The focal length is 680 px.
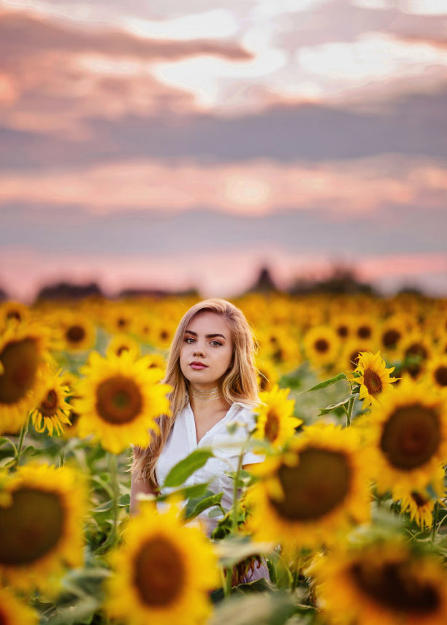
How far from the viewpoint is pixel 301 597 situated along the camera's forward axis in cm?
279

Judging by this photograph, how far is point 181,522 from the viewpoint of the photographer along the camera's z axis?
2.23 meters

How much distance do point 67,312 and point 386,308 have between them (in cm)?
665

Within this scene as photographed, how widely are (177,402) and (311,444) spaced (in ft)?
7.52

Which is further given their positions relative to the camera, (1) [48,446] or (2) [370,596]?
(1) [48,446]

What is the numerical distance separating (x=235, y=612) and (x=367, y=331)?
7924 millimetres

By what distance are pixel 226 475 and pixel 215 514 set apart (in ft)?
3.46

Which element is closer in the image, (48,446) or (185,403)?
(185,403)

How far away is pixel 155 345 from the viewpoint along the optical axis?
32.5ft

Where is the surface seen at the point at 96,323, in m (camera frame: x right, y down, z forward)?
(-2.63, 0.22, 14.03)

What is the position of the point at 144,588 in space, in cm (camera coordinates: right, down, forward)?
(-20, 69, 170)

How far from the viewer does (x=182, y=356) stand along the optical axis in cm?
409

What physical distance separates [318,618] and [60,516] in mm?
852

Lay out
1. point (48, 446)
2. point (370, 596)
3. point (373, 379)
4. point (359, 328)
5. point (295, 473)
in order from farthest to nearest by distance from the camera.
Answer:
point (359, 328) → point (48, 446) → point (373, 379) → point (295, 473) → point (370, 596)

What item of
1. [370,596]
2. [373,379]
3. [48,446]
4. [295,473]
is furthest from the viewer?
[48,446]

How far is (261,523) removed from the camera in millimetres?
1827

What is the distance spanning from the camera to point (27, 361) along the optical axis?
206 centimetres

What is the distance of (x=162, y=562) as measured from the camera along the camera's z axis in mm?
1746

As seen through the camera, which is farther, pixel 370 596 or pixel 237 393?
pixel 237 393

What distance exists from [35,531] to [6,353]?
1.73ft

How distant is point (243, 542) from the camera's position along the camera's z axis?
75.8 inches

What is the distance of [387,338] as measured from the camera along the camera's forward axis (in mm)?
8783

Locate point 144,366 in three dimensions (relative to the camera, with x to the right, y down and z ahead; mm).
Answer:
(-261, 179, 2248)
